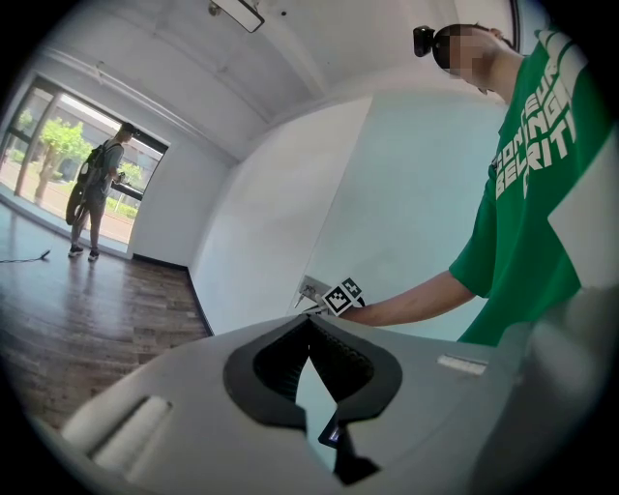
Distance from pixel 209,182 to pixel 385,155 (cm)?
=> approx 243.3 cm
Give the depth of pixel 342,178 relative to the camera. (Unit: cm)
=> Around 73.1 cm.
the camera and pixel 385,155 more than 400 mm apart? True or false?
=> true
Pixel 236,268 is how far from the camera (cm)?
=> Maybe 108.3 cm.
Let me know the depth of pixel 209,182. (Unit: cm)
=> The camera is 193.9 cm from pixel 209,182.
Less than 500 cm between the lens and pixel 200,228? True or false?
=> true
